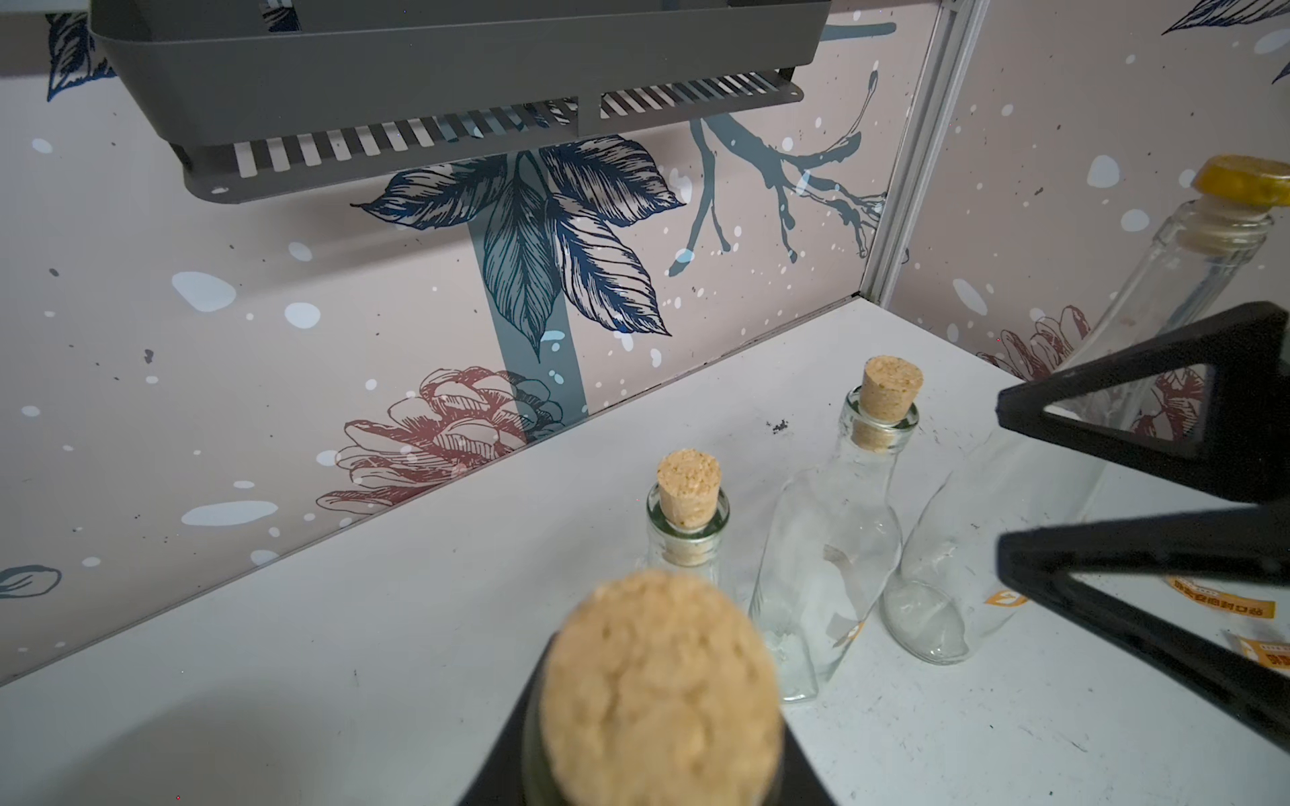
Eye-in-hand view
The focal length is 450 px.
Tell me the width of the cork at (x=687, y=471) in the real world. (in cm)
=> 1.9 centimeters
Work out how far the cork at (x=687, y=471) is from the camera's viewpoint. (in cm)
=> 15.3 centimeters
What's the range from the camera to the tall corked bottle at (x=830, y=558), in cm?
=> 22.7 centimeters
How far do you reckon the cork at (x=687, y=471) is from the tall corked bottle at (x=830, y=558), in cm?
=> 12.0 centimeters
